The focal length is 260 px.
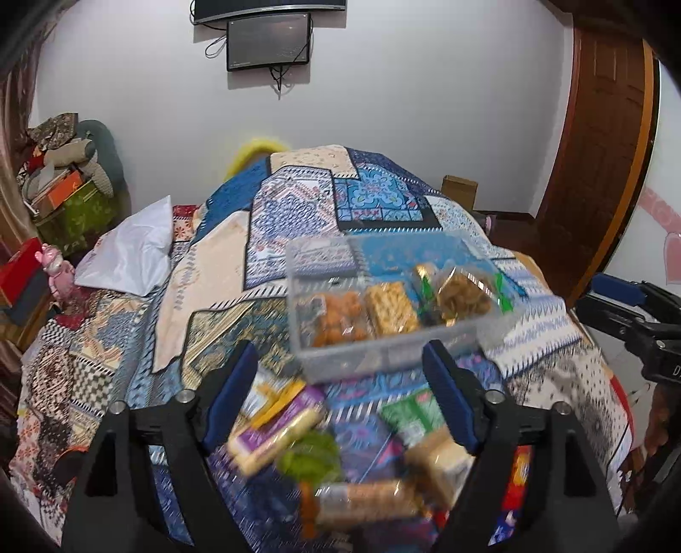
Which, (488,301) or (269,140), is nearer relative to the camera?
(488,301)

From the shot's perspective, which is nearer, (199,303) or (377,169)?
(199,303)

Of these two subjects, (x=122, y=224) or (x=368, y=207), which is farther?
(x=122, y=224)

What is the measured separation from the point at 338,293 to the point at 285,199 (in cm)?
29.0

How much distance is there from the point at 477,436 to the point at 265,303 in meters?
0.306

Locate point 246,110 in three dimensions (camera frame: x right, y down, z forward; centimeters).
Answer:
(-47.8, -82.8, 107.0)

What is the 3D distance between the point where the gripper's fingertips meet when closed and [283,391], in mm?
120

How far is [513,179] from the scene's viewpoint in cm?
158.8

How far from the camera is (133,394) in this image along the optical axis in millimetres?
242

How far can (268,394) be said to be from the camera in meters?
0.205

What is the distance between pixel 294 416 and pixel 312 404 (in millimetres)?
20

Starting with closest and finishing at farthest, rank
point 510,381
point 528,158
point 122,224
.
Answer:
point 510,381 < point 122,224 < point 528,158

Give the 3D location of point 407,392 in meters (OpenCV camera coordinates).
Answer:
(0.067, 0.120, 0.242)

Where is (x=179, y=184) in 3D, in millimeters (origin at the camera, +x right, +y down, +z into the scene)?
(-929, -519, 1229)

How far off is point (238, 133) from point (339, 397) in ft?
4.430

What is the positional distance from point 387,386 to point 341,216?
0.360 m

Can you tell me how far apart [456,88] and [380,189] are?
1.176 metres

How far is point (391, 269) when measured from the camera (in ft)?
1.270

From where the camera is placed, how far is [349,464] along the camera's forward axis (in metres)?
0.186

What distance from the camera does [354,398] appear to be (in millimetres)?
239

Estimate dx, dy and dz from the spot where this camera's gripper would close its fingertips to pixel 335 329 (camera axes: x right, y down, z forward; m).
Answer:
(-0.006, 0.021, 0.132)

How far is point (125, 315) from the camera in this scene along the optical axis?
48.3 centimetres

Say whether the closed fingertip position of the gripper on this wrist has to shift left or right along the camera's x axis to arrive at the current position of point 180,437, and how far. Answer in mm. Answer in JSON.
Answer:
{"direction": "left", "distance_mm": 43}

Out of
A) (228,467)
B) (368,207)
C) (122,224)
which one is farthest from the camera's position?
(122,224)

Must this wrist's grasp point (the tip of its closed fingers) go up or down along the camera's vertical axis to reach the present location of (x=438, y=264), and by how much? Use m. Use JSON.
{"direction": "up", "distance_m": 0.052}

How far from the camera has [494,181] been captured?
5.189 ft

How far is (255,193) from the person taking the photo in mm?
491
